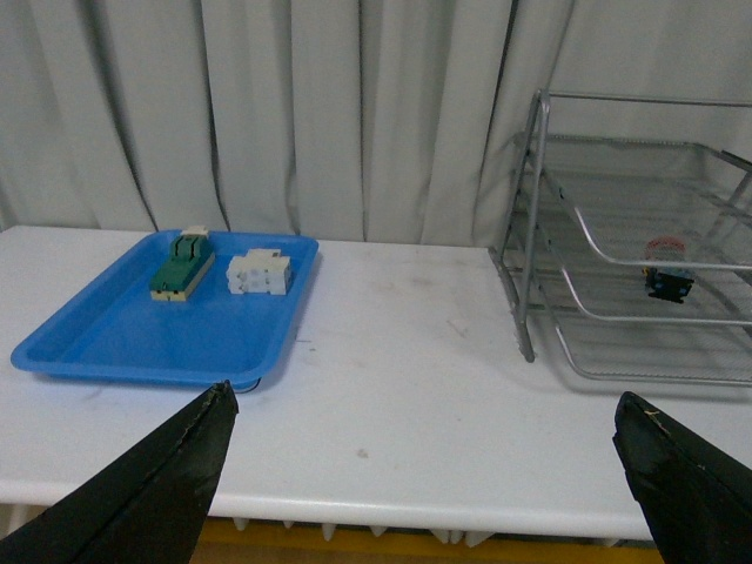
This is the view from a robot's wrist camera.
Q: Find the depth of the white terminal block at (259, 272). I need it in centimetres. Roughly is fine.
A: 61
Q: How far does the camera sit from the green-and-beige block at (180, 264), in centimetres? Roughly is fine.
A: 64
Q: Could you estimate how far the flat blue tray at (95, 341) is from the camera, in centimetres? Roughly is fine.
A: 53
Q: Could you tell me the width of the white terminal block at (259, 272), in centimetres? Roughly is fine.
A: 8
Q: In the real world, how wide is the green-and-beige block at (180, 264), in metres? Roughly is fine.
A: 0.06
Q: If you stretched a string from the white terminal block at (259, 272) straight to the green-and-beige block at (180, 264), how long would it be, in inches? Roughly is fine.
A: 5
